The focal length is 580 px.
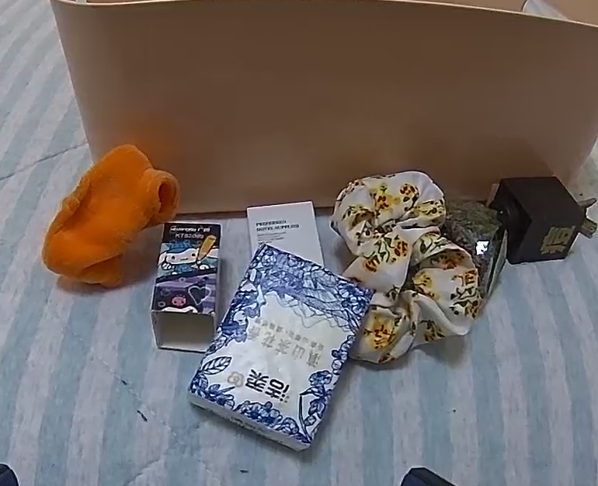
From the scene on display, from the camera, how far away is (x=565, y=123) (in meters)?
0.272

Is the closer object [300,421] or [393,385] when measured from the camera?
[300,421]

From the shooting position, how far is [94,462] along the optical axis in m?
0.188

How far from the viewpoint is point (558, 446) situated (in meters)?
0.216

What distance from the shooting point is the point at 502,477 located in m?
0.205

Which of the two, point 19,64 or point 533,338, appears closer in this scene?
point 533,338

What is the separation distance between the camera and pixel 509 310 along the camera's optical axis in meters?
0.260

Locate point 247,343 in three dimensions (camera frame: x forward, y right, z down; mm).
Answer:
(198, -18, 35)

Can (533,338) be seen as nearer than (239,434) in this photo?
No

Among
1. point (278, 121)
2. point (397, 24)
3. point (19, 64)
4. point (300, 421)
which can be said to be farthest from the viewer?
point (19, 64)

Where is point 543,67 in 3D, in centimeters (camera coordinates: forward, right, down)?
(24.3, 11.3, -8.3)

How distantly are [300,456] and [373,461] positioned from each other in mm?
28

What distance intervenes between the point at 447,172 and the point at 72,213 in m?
0.176

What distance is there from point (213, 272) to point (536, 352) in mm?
148

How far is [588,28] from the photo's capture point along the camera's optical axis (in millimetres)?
230

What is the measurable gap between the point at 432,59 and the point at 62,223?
6.49 inches

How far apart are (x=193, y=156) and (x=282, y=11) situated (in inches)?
3.03

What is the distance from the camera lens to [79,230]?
22.1cm

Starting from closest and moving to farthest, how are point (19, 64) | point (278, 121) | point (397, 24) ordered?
1. point (397, 24)
2. point (278, 121)
3. point (19, 64)

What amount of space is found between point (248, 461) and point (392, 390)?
65mm

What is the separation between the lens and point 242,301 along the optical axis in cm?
20.6

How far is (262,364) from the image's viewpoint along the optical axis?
19.5 centimetres

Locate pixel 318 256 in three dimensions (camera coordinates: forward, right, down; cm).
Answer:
(24.5, 0.8, 0.6)
